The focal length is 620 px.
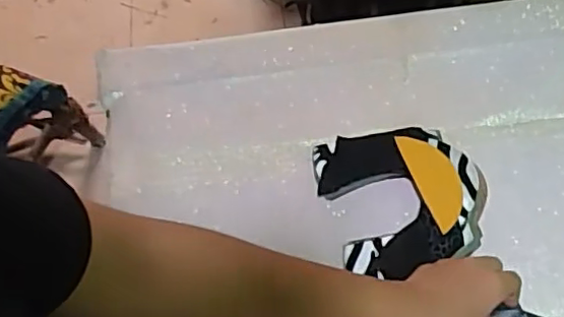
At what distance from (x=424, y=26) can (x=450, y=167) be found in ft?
0.591

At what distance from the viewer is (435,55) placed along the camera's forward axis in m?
0.666

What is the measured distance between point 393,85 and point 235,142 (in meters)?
0.178

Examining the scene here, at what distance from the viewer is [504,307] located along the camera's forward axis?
1.777 feet

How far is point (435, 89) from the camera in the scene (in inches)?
25.71

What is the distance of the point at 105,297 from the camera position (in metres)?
0.360

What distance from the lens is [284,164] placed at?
2.088ft

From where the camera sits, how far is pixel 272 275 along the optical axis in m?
0.405

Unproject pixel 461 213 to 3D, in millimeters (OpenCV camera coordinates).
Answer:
(167, 51, 571)

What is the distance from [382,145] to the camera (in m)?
0.611

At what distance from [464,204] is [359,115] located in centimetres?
14.5

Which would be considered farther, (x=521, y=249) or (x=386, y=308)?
(x=521, y=249)

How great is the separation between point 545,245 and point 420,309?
0.693ft

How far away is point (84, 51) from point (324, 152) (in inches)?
47.06

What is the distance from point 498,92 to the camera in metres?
0.645

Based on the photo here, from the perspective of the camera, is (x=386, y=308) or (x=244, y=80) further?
(x=244, y=80)

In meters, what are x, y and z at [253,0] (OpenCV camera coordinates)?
(-0.078, -0.434, 1.702)

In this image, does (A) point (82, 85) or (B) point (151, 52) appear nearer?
(B) point (151, 52)

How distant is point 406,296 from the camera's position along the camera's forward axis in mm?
451

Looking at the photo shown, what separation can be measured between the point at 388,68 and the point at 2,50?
128.3 cm

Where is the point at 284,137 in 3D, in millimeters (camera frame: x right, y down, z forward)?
(2, -22, 646)

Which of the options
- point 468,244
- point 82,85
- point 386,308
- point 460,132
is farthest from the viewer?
point 82,85

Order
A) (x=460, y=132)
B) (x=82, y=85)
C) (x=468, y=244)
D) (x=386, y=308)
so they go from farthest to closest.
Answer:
(x=82, y=85) → (x=460, y=132) → (x=468, y=244) → (x=386, y=308)
